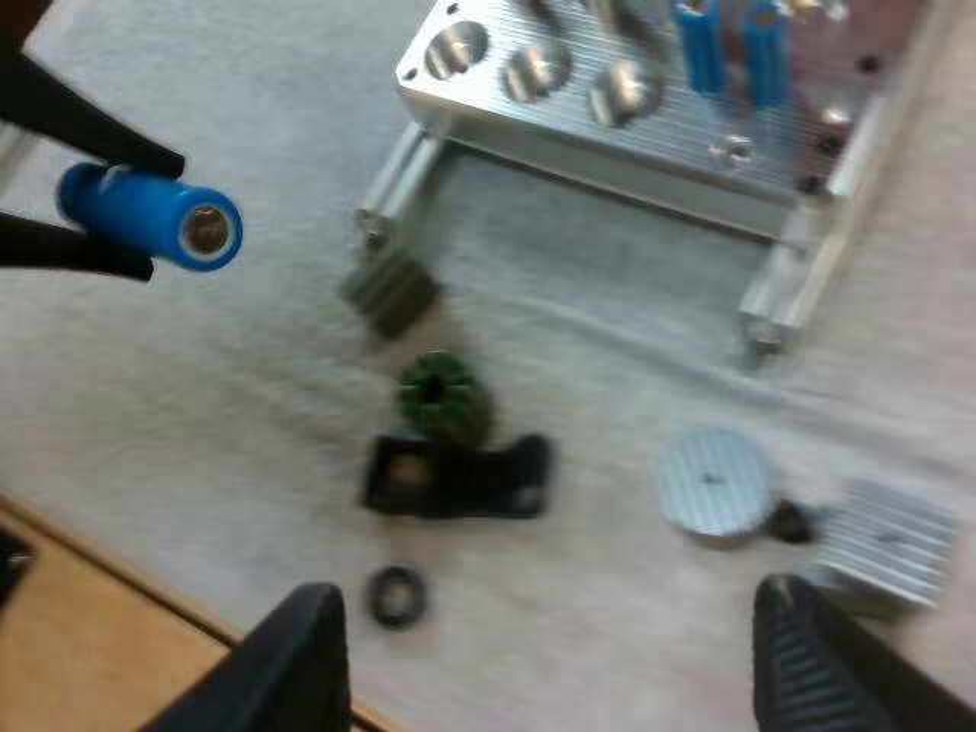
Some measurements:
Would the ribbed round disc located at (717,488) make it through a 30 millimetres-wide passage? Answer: Nope
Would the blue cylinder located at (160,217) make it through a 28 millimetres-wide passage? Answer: Yep
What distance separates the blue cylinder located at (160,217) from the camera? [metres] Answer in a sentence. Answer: The blue cylinder located at (160,217) is at a depth of 0.194 metres.
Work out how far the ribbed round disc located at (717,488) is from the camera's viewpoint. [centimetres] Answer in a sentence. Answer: The estimated depth of the ribbed round disc located at (717,488) from the camera is 39.7 centimetres.
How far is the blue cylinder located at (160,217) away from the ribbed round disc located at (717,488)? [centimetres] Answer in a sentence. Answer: The estimated distance from the ribbed round disc located at (717,488) to the blue cylinder located at (160,217) is 27.3 centimetres.
